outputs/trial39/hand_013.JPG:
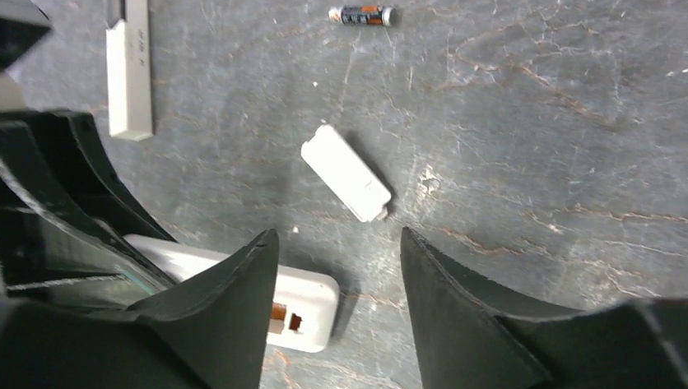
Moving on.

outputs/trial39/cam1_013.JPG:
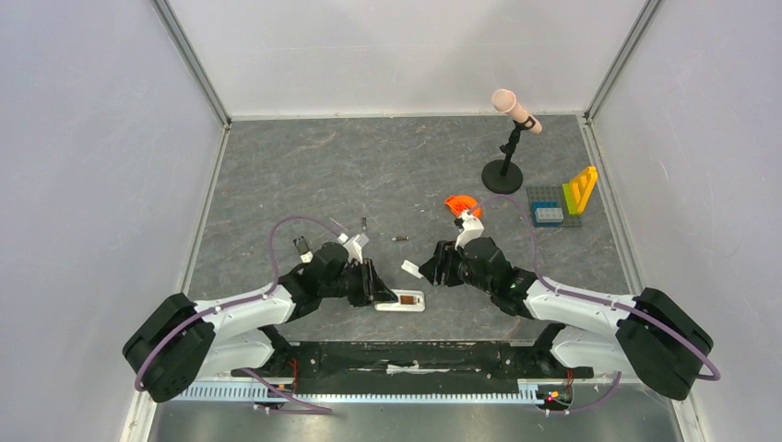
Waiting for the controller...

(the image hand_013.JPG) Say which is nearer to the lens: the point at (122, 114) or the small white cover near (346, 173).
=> The small white cover near (346, 173)
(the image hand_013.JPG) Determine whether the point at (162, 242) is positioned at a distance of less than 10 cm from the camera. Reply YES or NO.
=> NO
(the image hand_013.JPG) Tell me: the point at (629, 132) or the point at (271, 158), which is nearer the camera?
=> The point at (629, 132)
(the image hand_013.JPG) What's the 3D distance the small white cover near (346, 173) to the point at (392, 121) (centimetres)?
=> 4.0 cm
